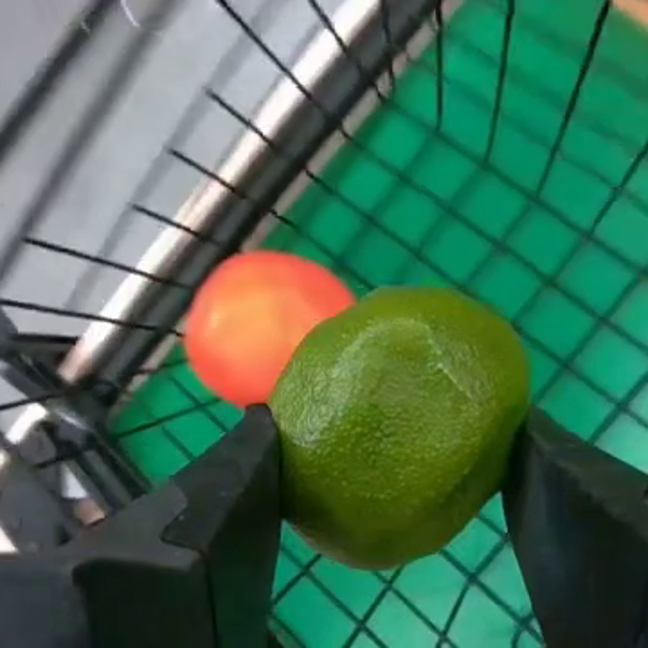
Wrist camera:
Am I right that the fruit at (400, 389) is wider than 0.08 metres?
Answer: Nope.
Report the depth value at the fruit at (400, 389).
Answer: 0.091 metres.
